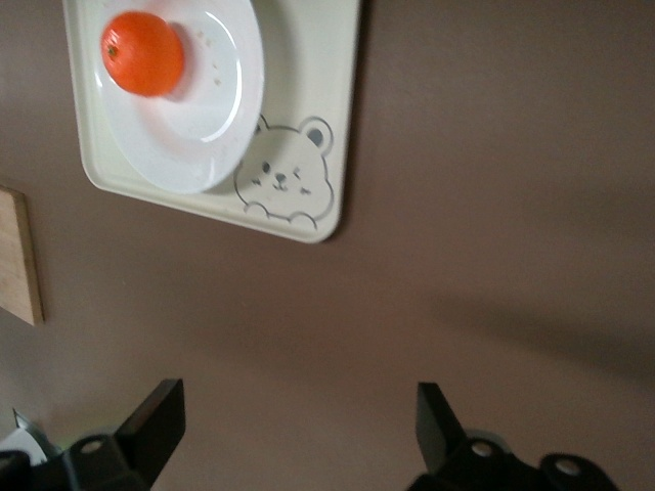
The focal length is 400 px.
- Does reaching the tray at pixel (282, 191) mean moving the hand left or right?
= left
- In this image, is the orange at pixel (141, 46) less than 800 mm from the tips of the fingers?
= Yes
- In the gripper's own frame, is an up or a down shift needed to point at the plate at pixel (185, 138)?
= up
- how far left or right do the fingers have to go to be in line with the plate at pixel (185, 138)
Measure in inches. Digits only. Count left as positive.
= 5.6
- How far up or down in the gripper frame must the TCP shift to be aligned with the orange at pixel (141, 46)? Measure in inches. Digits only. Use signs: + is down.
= -8.6
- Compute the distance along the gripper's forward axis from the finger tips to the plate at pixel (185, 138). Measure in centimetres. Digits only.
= 28.5
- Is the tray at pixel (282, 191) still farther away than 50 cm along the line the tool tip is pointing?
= No
